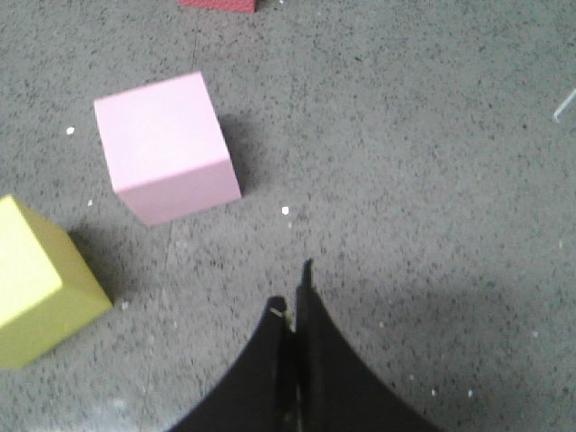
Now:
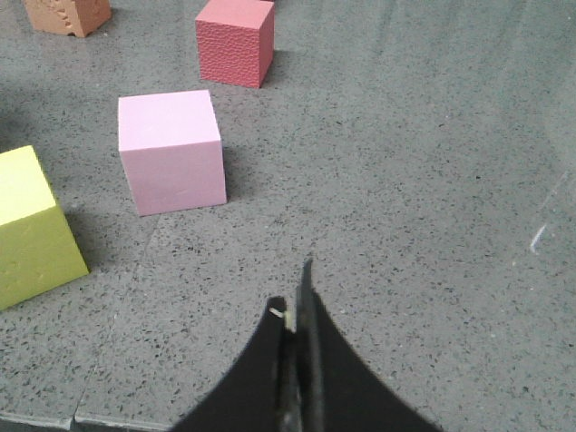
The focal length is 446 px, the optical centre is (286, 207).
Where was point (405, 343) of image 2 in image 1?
[447, 353]
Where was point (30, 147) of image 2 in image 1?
[11, 199]
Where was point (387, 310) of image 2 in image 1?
[427, 317]
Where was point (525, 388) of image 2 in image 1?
[565, 390]
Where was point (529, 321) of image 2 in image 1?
[573, 314]
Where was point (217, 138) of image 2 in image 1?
[224, 155]
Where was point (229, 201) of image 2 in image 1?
[244, 195]
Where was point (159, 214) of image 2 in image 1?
[170, 222]
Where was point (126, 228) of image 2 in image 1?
[138, 244]
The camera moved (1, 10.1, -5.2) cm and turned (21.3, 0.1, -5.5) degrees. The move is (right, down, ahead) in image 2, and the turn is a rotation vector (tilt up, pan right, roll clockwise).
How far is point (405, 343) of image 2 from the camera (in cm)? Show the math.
Match in image 1: (447, 353)
Lens distortion: small
With the camera's turn undone = (447, 353) rotated by (-21.3, -0.1, 5.5) degrees = (457, 594)
Disparity in y = 594 - 343 = 251 px
Pixels from centre = 594 - 207 = 387 px
Depth = (focal length * move down - pixels from centre * move ahead) / disparity = (446 * 10.1 - 387 * (-5.2)) / 251 = (4504.6 - (-2012.4)) / 251 = 6517 / 251 = 26.0 cm
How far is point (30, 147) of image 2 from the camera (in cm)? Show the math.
Match in image 1: (11, 199)
Lens distortion: small
With the camera's turn undone = (11, 199) rotated by (-21.3, -0.1, 5.5) degrees = (-11, 342)
Disparity in y = 342 - 147 = 195 px
Pixels from centre = 342 - 207 = 135 px
Depth = (focal length * move down - pixels from centre * move ahead) / disparity = (446 * 10.1 - 135 * (-5.2)) / 195 = (4504.6 - (-702)) / 195 = 5206.6 / 195 = 26.7 cm
